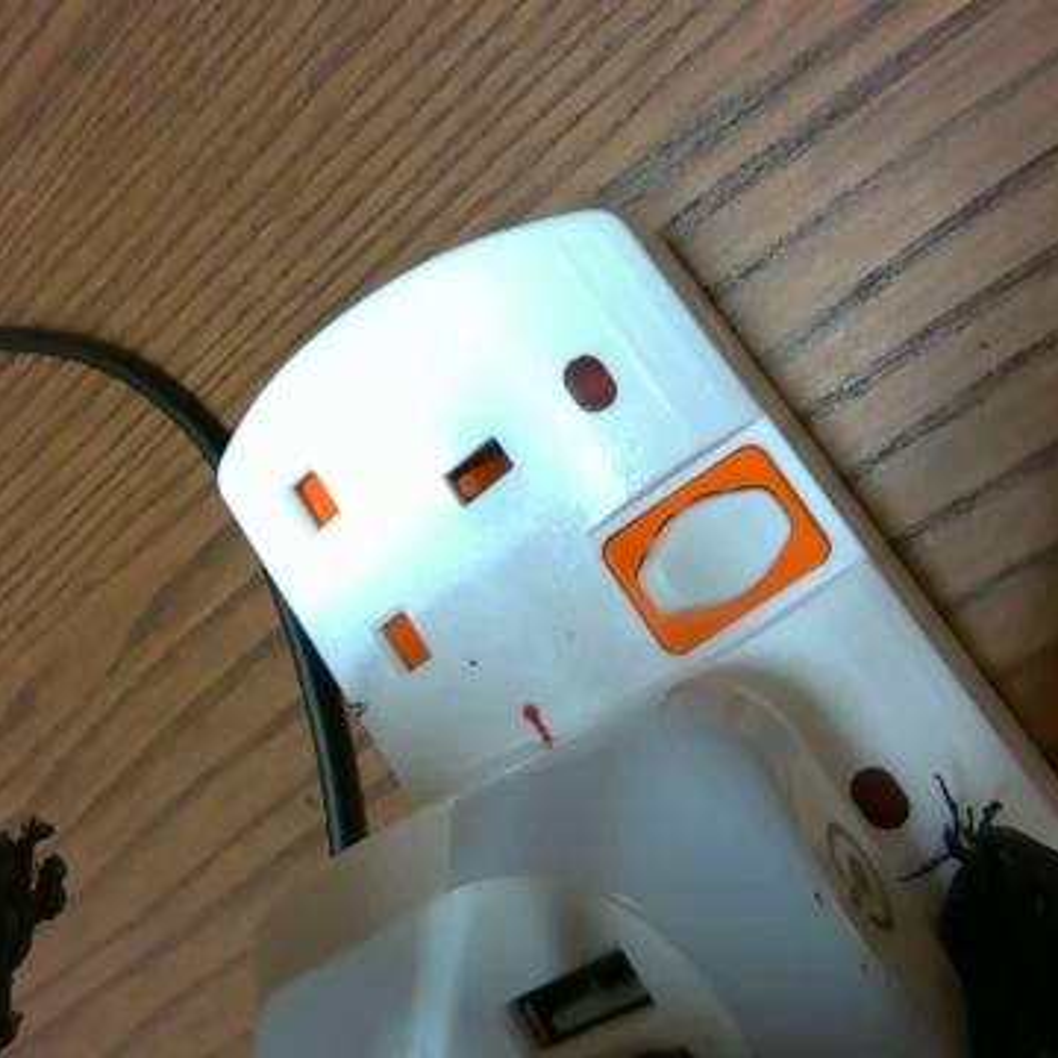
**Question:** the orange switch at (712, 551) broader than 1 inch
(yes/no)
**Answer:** no

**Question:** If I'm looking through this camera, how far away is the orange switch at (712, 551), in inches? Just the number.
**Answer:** 4.1

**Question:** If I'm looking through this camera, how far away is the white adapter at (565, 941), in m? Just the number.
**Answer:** 0.081

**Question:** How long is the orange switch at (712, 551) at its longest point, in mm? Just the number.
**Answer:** 21

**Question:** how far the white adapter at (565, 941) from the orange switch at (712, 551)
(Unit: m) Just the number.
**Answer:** 0.044

